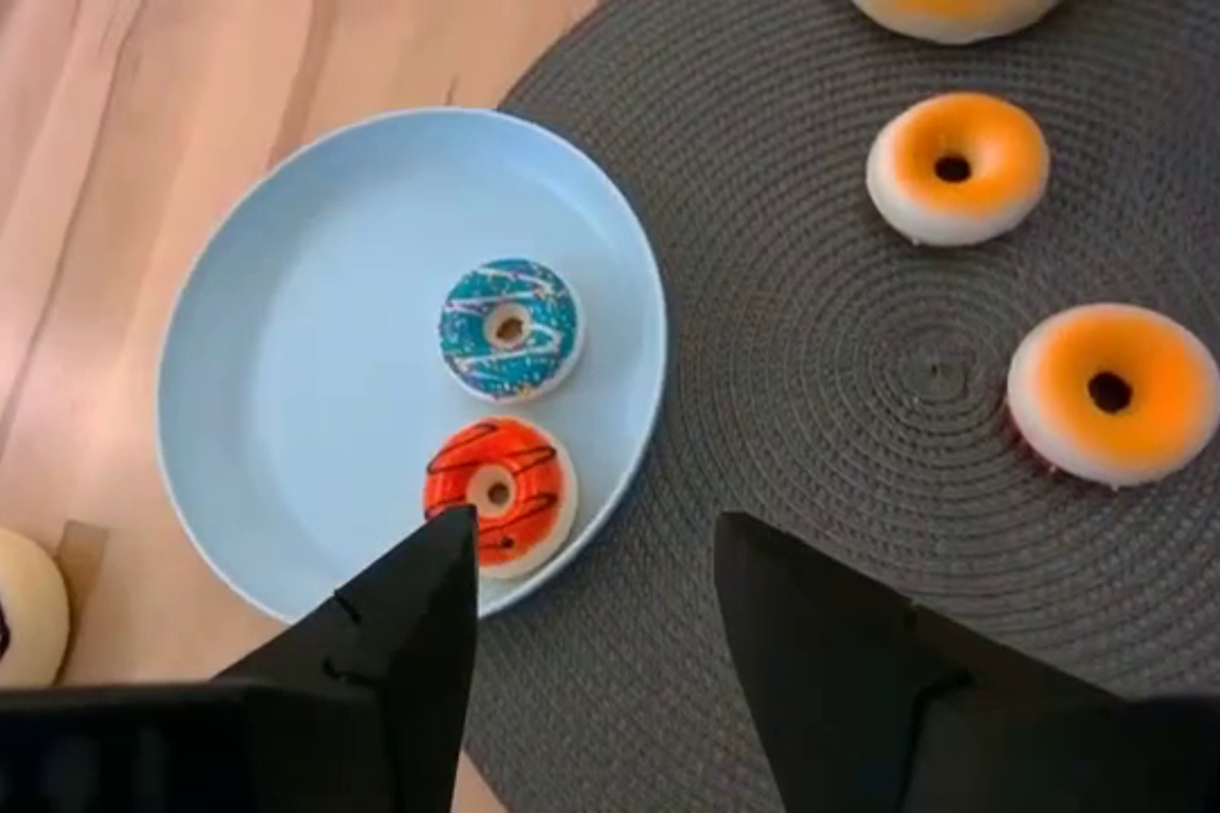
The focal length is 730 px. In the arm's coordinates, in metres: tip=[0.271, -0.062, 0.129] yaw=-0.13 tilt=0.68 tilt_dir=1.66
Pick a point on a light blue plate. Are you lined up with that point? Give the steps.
Light blue plate: at (265, 385)
Going straight down, the gripper lands at: (645, 596)
Error right in the image ≈ -0.138 m
Error up in the image ≈ 0.080 m
Image right, in the arm's axes = (cos(yaw), sin(yaw)) = (cos(-0.13), sin(-0.13)) = (0.992, -0.130)
Image up, in the arm's axes = (-sin(yaw), cos(yaw)) = (0.130, 0.992)
Move = error right × image right + error up × image up = -0.138 × (0.992, -0.130) + 0.080 × (0.130, 0.992) = (-0.126, 0.097) m
Goal = tip + move = (0.271, -0.062) + (-0.126, 0.097) = (0.145, 0.035) m
Distance to move = √((-0.126)² + 0.097²) = 0.159 m
Lined up (within 0.02 m)? 0.159 ≥ 0.02, so no
